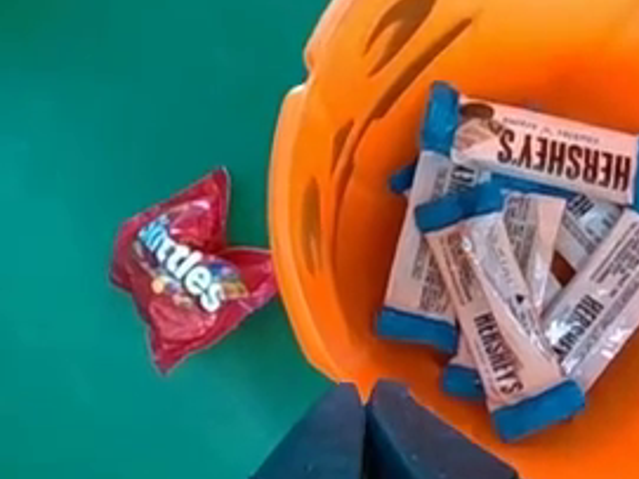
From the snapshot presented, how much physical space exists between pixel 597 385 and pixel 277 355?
12.7 centimetres

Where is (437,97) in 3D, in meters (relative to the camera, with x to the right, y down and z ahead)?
(0.044, -0.053, 0.293)

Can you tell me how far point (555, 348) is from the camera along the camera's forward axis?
29.4cm

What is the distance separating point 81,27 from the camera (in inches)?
13.20

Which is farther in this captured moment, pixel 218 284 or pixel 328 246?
pixel 218 284

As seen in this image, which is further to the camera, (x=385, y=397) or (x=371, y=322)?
(x=371, y=322)

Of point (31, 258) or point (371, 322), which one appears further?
point (31, 258)

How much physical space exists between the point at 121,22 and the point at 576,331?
22.9cm

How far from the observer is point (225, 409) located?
0.32m

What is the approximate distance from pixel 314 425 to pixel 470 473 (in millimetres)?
20

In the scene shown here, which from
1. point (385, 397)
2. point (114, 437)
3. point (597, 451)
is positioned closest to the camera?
point (385, 397)

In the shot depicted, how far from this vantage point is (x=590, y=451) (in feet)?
0.85

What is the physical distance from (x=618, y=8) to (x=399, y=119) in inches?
3.28

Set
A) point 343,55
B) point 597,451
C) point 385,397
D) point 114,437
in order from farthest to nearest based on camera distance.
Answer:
point 114,437 > point 597,451 > point 343,55 > point 385,397

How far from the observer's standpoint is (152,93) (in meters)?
0.33

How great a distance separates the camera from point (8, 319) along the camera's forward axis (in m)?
0.32

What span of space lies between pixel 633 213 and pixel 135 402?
212mm

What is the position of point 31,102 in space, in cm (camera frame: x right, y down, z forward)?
(-12.5, -5.9, 33.2)

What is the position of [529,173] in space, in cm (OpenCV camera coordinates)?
(7.8, -2.4, 29.2)

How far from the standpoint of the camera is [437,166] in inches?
11.70

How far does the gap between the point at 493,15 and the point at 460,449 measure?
0.681ft

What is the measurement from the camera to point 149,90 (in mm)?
331

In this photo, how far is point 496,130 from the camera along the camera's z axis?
29.4 cm
